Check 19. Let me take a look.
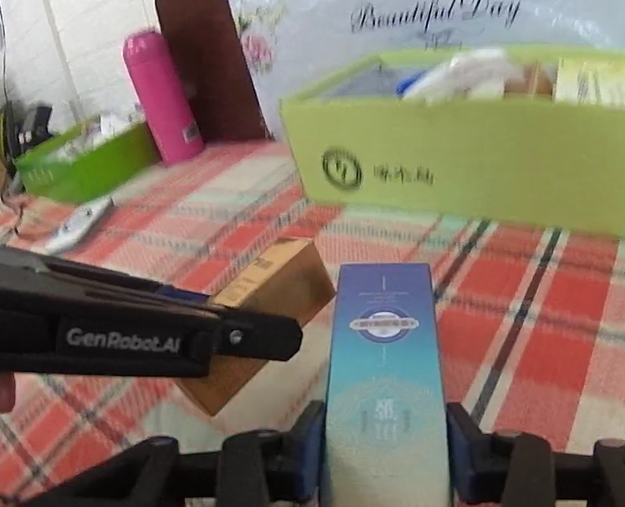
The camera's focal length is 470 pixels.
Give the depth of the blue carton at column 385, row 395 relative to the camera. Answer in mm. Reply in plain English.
Seen from the camera, the blue carton at column 385, row 395 lies at a depth of 127 mm.
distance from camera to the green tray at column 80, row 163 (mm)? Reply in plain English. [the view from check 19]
The estimated depth of the green tray at column 80, row 163 from the camera is 576 mm.
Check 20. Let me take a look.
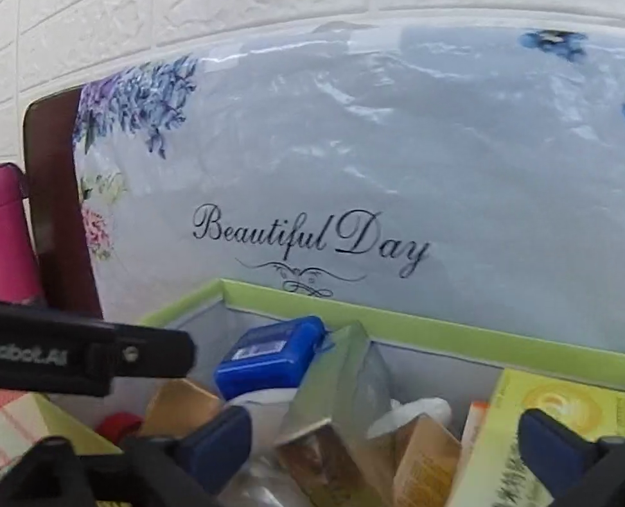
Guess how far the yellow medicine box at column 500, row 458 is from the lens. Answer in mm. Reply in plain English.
The camera's distance to the yellow medicine box at column 500, row 458 comes out to 148 mm.
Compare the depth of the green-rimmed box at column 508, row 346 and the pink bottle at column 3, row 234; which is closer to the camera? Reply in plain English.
From the camera's viewpoint, the closer of the green-rimmed box at column 508, row 346 and the pink bottle at column 3, row 234 is the green-rimmed box.
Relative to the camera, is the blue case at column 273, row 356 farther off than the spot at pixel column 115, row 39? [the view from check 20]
No.
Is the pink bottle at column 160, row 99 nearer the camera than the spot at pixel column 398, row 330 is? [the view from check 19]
No.
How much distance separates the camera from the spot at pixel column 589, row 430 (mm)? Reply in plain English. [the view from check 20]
The range from the camera to the spot at pixel column 589, row 430 is 154 mm.
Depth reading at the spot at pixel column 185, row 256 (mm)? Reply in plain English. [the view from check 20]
The depth of the spot at pixel column 185, row 256 is 347 mm.
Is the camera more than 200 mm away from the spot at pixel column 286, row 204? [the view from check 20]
Yes.
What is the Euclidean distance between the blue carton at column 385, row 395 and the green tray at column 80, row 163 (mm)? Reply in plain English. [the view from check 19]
The Euclidean distance from the blue carton at column 385, row 395 to the green tray at column 80, row 163 measures 580 mm.
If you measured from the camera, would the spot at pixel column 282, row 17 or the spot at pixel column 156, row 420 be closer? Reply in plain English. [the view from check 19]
In the comparison between the spot at pixel column 282, row 17 and the spot at pixel column 156, row 420, the closer to the camera is the spot at pixel column 156, row 420.
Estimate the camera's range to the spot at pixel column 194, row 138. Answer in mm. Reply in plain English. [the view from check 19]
The distance from the camera to the spot at pixel column 194, row 138 is 642 mm.
